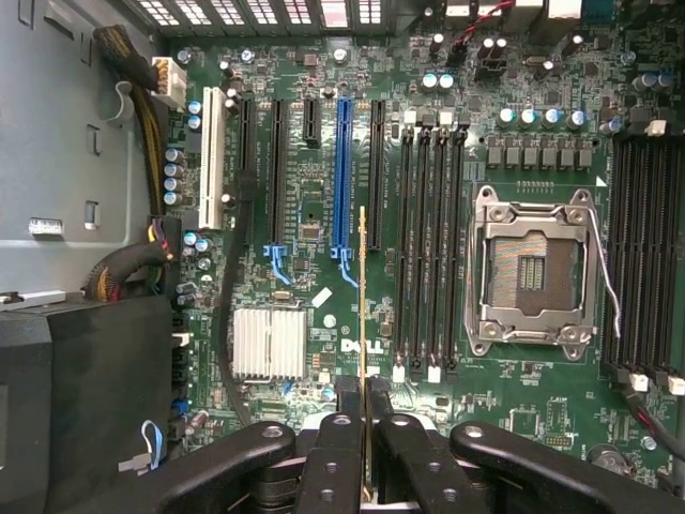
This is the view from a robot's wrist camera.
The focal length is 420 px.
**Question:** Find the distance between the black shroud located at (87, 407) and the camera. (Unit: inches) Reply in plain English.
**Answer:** 7.0in, roughly.

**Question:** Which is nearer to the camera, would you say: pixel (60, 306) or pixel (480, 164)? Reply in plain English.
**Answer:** The nearer one is pixel (60, 306).

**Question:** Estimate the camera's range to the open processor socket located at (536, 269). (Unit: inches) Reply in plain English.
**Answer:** The camera is 9.9in from the open processor socket located at (536, 269).

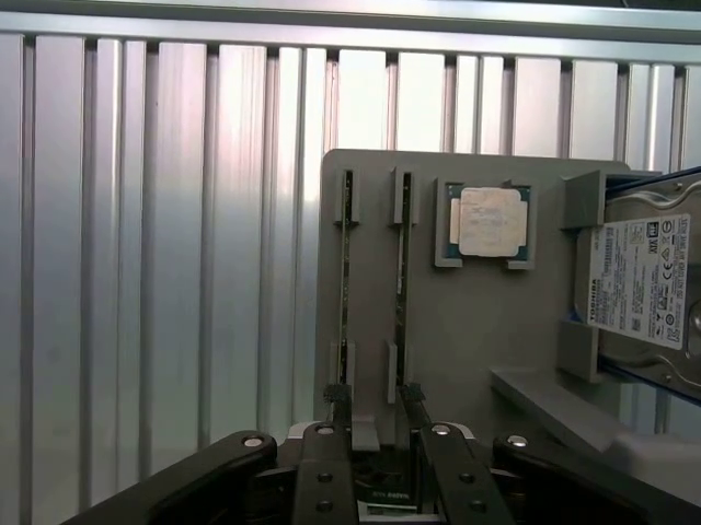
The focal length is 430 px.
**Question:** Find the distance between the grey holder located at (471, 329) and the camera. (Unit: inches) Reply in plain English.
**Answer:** 11.2in, roughly.

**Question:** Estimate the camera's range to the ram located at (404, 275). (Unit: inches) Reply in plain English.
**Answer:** The camera is 10.6in from the ram located at (404, 275).

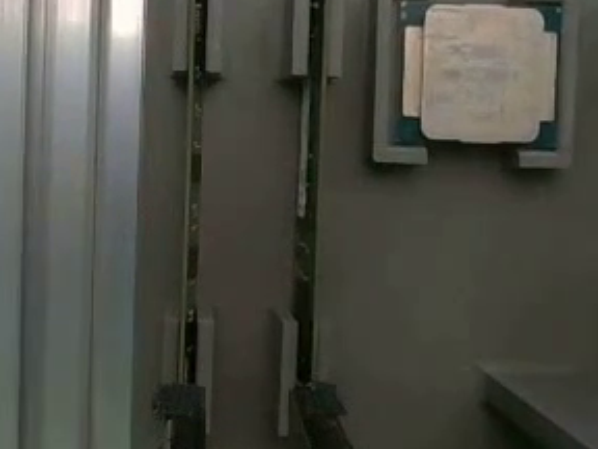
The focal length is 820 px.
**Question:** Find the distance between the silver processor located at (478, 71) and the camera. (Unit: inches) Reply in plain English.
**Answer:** 10.4in, roughly.

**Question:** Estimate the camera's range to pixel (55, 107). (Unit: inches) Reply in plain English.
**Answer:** The camera is 10.4in from pixel (55, 107).

